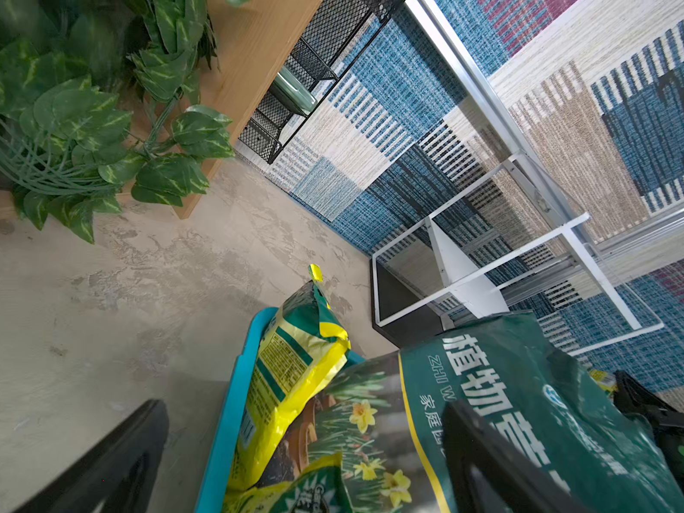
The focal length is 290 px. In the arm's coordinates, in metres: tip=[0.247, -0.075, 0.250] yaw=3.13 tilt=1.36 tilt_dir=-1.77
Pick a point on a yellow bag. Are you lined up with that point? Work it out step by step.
Yellow bag: pixel (305, 342)
Spot straight below the gripper: (105, 508)
Offset right in the image ~ 0.067 m
Offset up in the image ~ 0.087 m
Image right, in the arm's axes = (cos(yaw), sin(yaw)) = (cos(3.13), sin(3.13)) = (-1.000, 0.012)
Image up, in the arm's axes = (-sin(yaw), cos(yaw)) = (-0.012, -1.000)
Move = offset right * image right + offset up * image up = 0.067 * (-1.000, 0.012) + 0.087 * (-0.012, -1.000) = (-0.068, -0.086) m
Target = tip + move = (0.247, -0.075) + (-0.068, -0.086) = (0.179, -0.161) m
Length of the move = sqrt((-0.068)**2 + (-0.086)**2) = 0.110 m
Lined up (within 0.02 m)? 0.110 >= 0.02, so no
